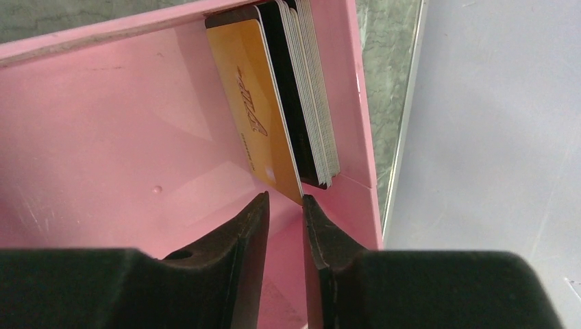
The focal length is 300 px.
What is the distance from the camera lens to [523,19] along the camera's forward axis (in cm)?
22.9

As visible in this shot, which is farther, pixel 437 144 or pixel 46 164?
pixel 437 144

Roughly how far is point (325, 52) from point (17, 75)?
0.123 metres

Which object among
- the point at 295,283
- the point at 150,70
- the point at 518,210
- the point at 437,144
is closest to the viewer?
the point at 150,70

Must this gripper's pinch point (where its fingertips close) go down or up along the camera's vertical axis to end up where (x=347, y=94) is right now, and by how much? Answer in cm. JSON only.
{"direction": "up", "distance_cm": 4.9}

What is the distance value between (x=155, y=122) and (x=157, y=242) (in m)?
0.067

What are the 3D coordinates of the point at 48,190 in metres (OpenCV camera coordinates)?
(-0.108, 0.012, 0.129)

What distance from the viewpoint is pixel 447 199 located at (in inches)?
11.78

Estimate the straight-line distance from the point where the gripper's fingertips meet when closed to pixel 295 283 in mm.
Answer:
50

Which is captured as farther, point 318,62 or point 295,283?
point 295,283

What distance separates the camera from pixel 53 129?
0.410 ft

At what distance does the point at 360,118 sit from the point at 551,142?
0.191 meters

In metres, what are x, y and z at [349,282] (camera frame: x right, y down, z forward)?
(0.006, 0.013, 0.033)

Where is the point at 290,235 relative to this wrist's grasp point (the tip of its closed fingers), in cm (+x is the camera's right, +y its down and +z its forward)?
(0.2, 2.9, 4.8)

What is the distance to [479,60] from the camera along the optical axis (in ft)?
0.844

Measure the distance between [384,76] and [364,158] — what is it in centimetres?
12.2

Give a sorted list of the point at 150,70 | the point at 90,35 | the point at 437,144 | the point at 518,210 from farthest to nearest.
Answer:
the point at 437,144
the point at 518,210
the point at 150,70
the point at 90,35

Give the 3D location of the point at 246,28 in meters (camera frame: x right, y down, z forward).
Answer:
(-0.019, -0.051, 0.112)

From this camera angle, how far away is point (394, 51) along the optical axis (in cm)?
23.7

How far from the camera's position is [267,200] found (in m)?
0.138

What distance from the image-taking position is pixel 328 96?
0.138m

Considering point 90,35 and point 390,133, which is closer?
point 90,35

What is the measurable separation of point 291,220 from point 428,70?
20.5cm

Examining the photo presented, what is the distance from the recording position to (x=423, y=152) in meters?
0.313

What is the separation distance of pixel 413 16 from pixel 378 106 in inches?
3.02

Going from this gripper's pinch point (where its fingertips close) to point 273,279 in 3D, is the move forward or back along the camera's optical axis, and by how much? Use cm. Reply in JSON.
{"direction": "forward", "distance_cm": 2.0}

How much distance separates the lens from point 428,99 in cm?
29.8
